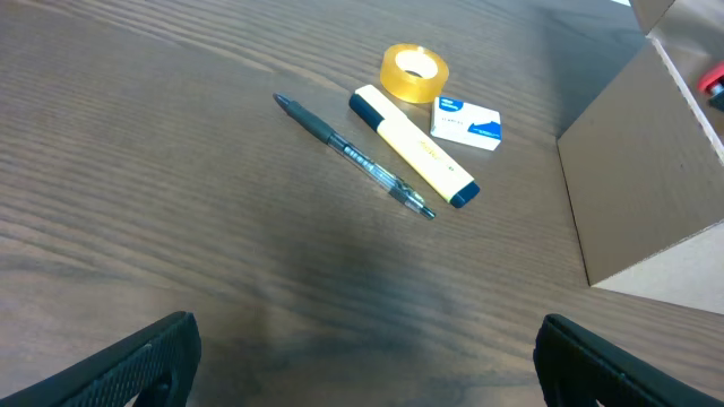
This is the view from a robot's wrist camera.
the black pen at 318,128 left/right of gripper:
left
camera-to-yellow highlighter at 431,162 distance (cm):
25.2
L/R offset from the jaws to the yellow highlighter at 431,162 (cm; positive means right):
+4.6
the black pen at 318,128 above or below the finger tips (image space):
above
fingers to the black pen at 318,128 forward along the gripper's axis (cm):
18.1
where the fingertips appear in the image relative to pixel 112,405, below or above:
above
